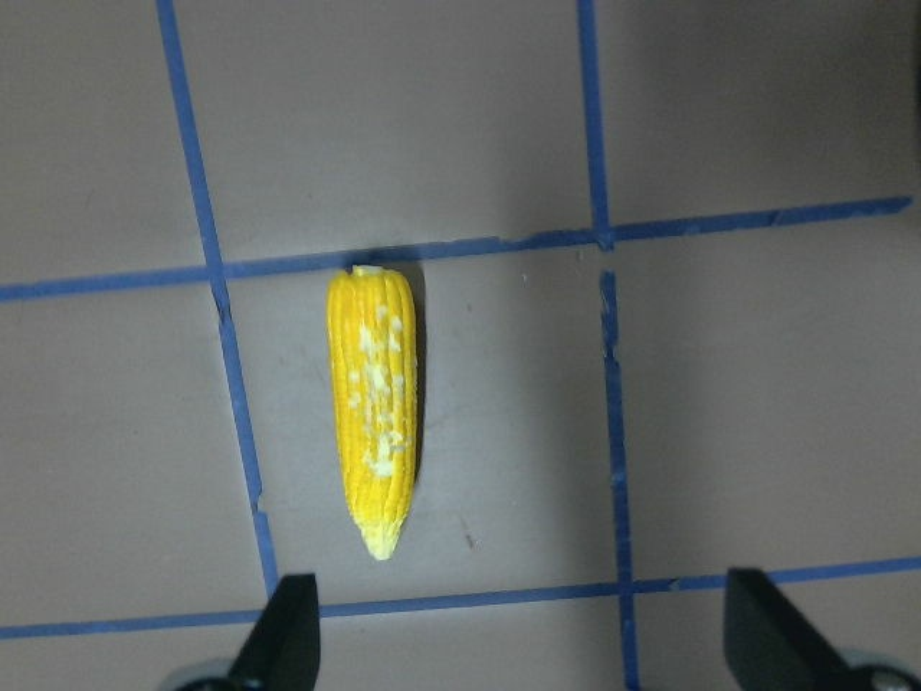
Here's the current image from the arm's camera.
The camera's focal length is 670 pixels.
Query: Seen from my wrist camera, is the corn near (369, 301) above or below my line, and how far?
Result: 5.9 centimetres up
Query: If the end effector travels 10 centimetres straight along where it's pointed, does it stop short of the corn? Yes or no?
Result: yes
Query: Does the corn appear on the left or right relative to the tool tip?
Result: left
